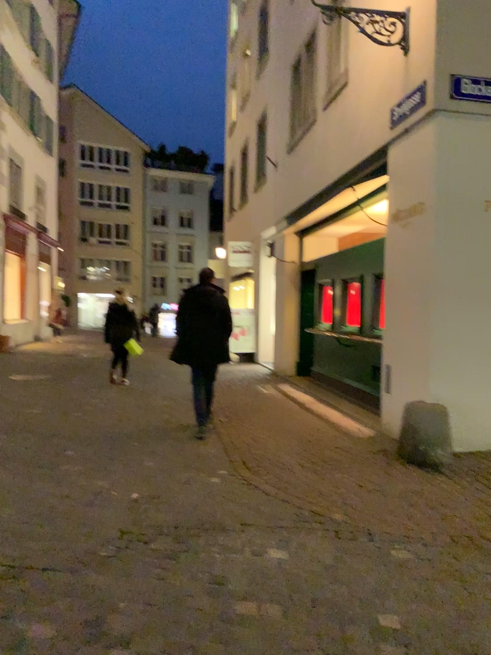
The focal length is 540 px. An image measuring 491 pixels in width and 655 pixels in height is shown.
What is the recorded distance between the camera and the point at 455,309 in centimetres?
477

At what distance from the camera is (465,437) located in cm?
471

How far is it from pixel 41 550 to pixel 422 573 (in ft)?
6.25

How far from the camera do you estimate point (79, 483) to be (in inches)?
147

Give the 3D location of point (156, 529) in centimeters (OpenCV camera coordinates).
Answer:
(-50, 117, 305)

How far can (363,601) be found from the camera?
2402 millimetres

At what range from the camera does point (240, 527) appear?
10.3ft

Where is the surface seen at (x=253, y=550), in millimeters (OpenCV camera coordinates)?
(45, 1202, 2848)

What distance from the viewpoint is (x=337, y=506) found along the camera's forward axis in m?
3.51

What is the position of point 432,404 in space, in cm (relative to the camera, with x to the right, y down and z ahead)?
(167, 75, 484)

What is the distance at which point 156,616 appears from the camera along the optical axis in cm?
222

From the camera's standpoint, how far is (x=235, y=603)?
2332mm

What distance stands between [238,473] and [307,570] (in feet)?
5.10

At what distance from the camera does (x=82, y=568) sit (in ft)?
8.48

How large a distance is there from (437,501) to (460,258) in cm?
215
